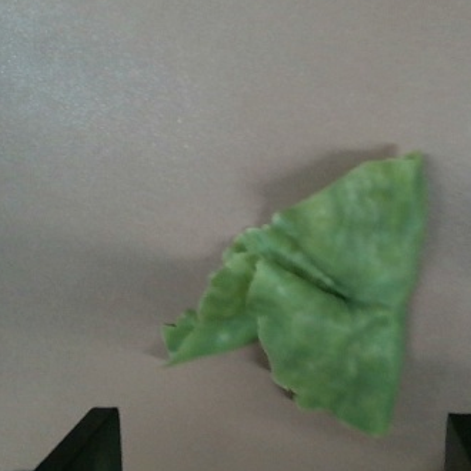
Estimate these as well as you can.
Measured at the fingertips, my distance to the lettuce is 7.1 centimeters.
